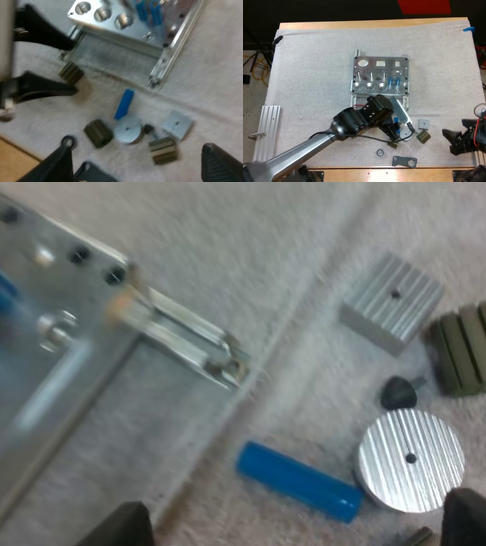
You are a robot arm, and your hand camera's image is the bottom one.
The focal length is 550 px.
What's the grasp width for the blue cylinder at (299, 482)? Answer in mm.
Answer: 16 mm
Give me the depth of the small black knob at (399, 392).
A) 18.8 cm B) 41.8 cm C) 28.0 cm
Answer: C) 28.0 cm
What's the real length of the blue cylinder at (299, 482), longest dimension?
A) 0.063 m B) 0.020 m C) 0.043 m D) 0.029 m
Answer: A) 0.063 m
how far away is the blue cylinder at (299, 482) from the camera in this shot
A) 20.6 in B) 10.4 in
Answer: B) 10.4 in
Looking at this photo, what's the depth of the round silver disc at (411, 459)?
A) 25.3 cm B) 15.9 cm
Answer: A) 25.3 cm
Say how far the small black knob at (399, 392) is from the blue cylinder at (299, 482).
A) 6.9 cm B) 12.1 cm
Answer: A) 6.9 cm
